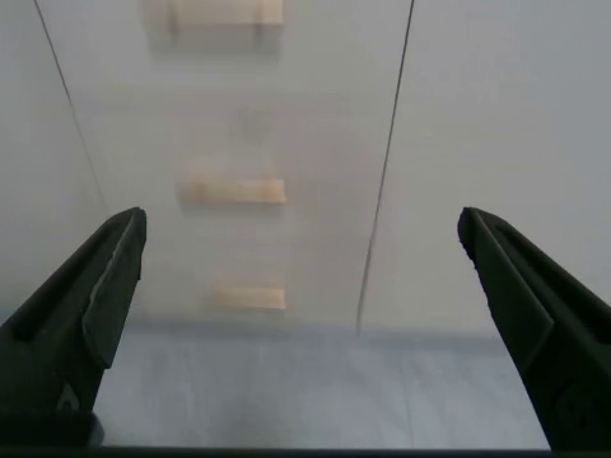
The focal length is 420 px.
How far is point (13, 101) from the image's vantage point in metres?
0.515

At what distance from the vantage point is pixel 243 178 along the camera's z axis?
589 mm

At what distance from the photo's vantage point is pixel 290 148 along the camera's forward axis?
1.816ft

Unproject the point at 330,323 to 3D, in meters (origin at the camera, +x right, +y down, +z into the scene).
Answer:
(0.051, 0.201, 0.895)

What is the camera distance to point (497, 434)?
2.433 ft

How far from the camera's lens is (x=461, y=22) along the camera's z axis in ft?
1.485

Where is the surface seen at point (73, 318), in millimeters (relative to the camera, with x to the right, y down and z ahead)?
(-50, 19, 85)

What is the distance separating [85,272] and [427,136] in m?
0.504

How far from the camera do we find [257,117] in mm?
524

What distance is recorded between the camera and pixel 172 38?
460 mm

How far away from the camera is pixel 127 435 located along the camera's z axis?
2.350ft

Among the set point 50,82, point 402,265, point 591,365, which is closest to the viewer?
point 591,365

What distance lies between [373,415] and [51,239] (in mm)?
647

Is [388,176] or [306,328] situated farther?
[306,328]

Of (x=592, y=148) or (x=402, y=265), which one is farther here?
(x=402, y=265)

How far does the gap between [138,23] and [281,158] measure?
234 mm

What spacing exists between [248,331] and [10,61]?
0.626 metres

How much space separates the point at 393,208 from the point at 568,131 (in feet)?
0.753

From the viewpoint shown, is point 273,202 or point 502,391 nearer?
point 273,202

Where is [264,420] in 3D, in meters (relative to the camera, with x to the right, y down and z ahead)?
(-0.075, 0.342, 0.741)

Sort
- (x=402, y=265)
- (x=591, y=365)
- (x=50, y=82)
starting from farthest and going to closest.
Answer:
(x=402, y=265), (x=50, y=82), (x=591, y=365)

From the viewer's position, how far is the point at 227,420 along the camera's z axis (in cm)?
73.9

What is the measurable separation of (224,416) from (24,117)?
0.581m
